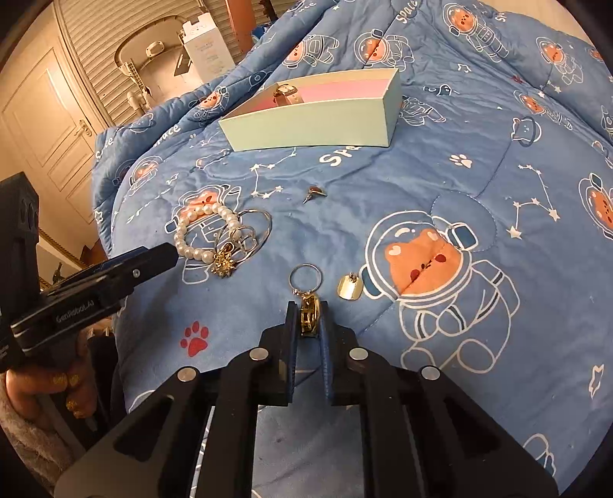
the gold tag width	0.5 in
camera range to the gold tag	5.0 in
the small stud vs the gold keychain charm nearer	the gold keychain charm
